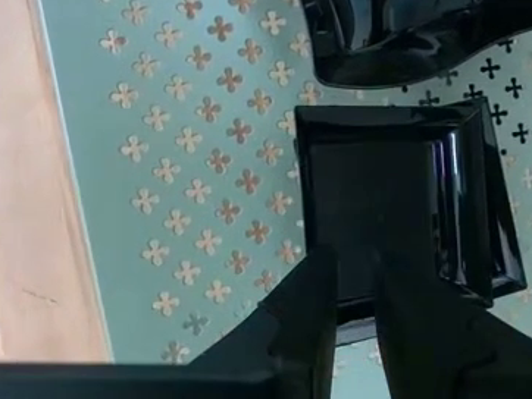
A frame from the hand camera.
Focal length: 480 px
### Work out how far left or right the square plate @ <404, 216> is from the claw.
0.6 inches right

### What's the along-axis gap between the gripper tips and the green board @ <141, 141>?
1.6 inches

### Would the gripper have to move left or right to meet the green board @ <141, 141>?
left

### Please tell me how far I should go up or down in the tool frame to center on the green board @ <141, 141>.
0.8 inches up

